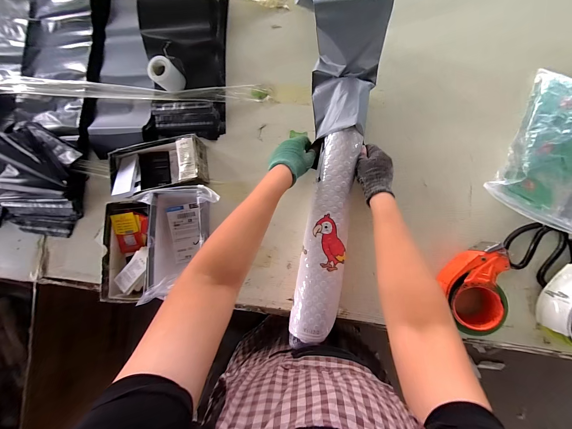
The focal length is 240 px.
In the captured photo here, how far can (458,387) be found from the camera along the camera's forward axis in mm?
253

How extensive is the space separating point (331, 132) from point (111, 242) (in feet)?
1.75

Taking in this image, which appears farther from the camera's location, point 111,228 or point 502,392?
point 502,392

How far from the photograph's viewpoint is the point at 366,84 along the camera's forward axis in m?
0.48

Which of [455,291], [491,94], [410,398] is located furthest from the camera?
[491,94]

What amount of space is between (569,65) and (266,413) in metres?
0.82

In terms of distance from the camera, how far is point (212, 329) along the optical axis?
311 millimetres

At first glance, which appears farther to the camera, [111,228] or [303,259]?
[111,228]

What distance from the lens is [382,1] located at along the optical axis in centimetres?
42.2

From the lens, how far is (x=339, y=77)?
1.574 feet

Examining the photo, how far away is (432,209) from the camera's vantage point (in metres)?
0.50

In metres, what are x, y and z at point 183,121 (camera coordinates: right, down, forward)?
(-0.240, -0.217, 0.565)

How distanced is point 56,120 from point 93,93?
11.1 cm

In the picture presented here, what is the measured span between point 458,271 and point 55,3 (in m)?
1.10

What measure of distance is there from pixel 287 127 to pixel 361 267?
13.89 inches

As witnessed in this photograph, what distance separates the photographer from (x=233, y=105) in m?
0.57

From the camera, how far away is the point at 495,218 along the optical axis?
1.570ft

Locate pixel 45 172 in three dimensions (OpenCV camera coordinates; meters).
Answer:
(-0.551, -0.095, 0.554)

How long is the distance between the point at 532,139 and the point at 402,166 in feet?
0.69

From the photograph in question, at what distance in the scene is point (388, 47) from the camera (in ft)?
1.79

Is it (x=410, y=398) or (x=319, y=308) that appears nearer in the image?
(x=410, y=398)

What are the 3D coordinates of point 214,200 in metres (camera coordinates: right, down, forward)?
(-0.150, -0.030, 0.508)

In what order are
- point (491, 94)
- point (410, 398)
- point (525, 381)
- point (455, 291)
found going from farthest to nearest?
point (525, 381)
point (491, 94)
point (455, 291)
point (410, 398)
